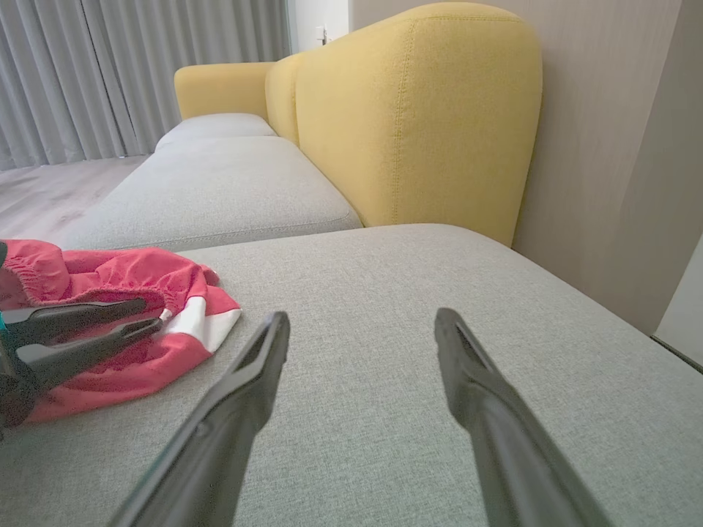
(1) Tell me whether the spot at [31, 343] is closer to the camera than the spot at [294, 206].
A: Yes
B: No
Solution: A
(2) Please report the distance between the lens and the spot at [272, 158].
A: 57.4 cm
B: 107.0 cm
Solution: B
(3) What distance separates the spot at [660, 395] from the camera?
A: 34.5 cm
B: 24.5 cm
Solution: B
